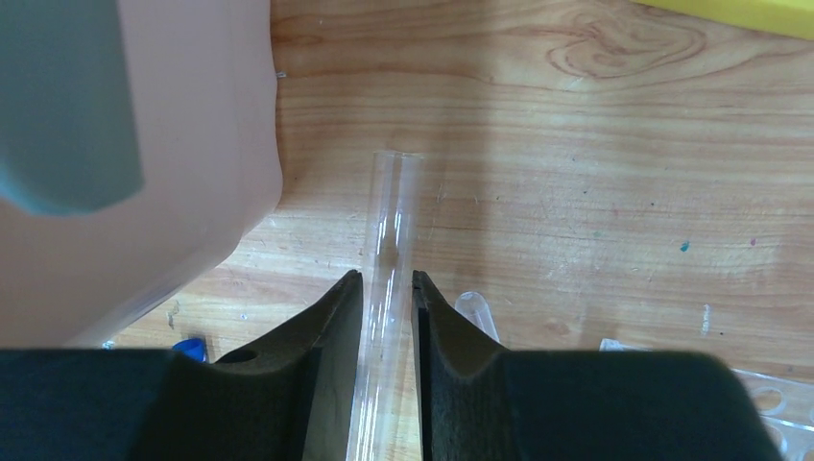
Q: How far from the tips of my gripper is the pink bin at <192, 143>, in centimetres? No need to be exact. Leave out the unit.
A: 8
